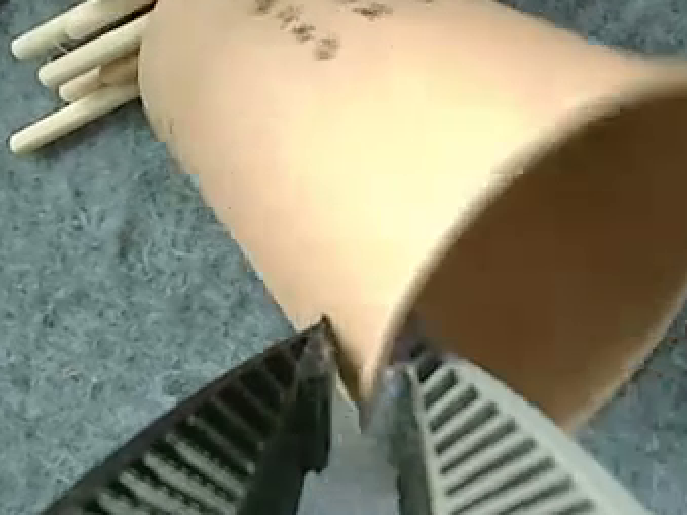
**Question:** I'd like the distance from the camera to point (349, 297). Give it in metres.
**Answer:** Close to 0.121 metres.

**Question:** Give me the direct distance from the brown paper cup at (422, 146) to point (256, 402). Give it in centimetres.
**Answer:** Close to 3.8 centimetres.

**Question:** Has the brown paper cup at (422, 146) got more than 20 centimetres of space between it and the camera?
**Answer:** no

